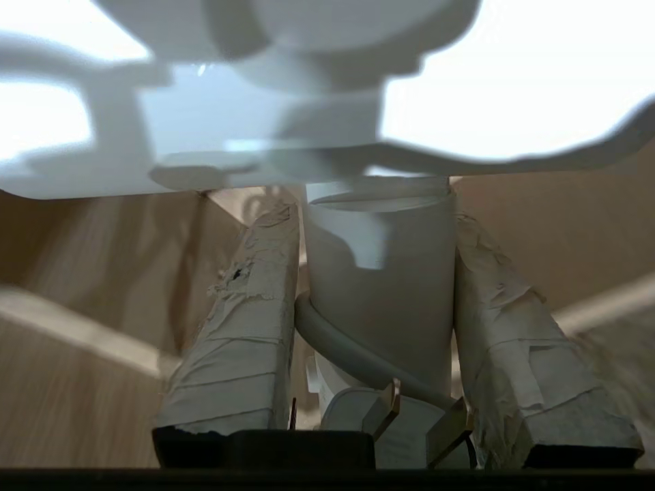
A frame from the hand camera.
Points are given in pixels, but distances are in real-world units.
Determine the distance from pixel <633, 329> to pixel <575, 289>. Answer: Just about 44 mm.
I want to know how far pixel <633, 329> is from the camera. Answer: Around 269 mm.
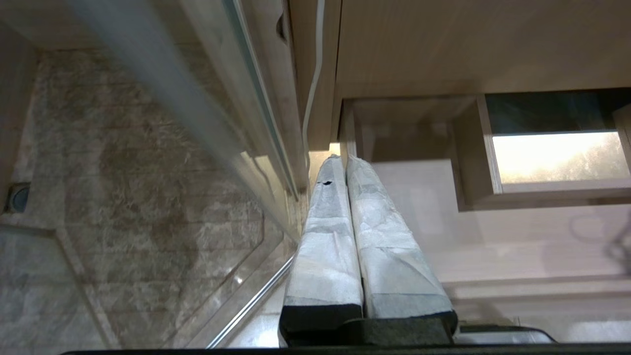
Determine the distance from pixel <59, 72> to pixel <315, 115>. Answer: Just about 581 mm.
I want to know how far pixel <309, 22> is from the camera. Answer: Around 234 mm.
